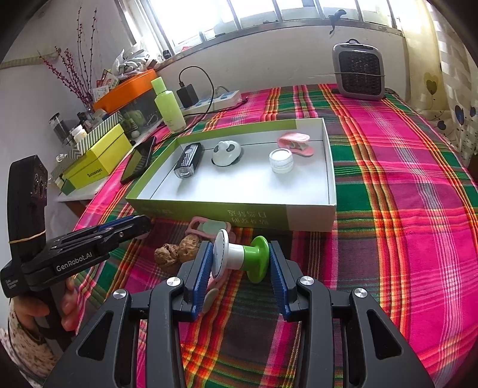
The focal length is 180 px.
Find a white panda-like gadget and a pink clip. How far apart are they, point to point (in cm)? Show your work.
White panda-like gadget: at (226, 154), depth ≈ 24.1 cm
Pink clip: at (296, 143), depth ≈ 20.5 cm
Offset in the image plane ≈ 8.5 cm
Depth offset = 24.1 − 20.5 = 3.6 cm
Distance = √(offset in the image plane² + depth offset²) = √(8.5² + 3.6²) = 9.2 cm
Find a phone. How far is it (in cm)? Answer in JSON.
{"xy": [139, 163], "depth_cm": 35.5}
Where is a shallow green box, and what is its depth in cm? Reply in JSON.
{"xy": [236, 213], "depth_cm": 15.5}
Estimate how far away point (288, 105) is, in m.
0.345
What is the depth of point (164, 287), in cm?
7.3
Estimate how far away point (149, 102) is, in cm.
57.1
